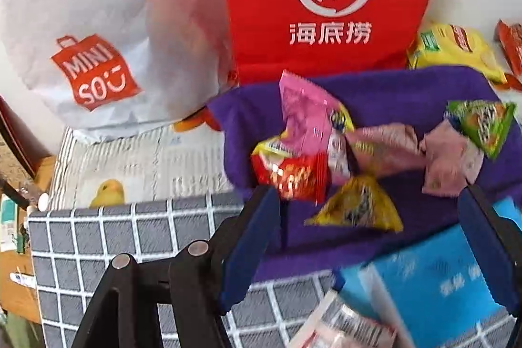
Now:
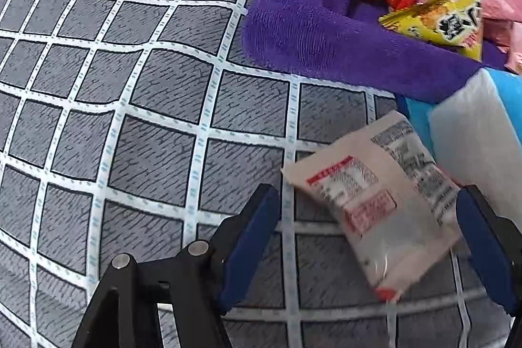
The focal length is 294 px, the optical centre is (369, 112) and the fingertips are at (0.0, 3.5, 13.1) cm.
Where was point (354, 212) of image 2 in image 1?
out of view
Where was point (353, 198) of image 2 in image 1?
out of view
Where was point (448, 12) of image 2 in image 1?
[346, 210]
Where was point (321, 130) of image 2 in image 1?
[294, 311]
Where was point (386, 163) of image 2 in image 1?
[333, 333]
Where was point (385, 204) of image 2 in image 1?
out of view
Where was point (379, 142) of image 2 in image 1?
[326, 319]
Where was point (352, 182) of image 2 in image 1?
[320, 347]
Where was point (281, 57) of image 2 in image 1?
[255, 276]
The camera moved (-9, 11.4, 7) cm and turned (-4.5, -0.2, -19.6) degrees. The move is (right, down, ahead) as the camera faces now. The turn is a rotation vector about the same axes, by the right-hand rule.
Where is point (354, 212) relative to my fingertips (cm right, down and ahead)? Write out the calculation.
In image 1: out of view, so can't triangulate
Depth by eye ≈ 11.1 cm
Right of the camera ≈ -0.6 cm
Down from the camera ≈ 4.0 cm
From the fingertips = (right, down, depth) − fingertips = (-0.6, 4.0, 11.1) − (0.0, 3.5, 13.1) = (-0.6, 0.5, -2.0) cm
Between the fingers? yes
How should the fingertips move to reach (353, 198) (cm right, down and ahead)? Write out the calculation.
In image 1: out of view, so can't triangulate
Depth by eye ≈ 11.4 cm
Right of the camera ≈ -0.6 cm
Down from the camera ≈ 3.5 cm
From the fingertips = (right, down, depth) − fingertips = (-0.6, 3.5, 11.4) − (0.0, 3.5, 13.1) = (-0.6, 0.0, -1.7) cm
Between the fingers? yes
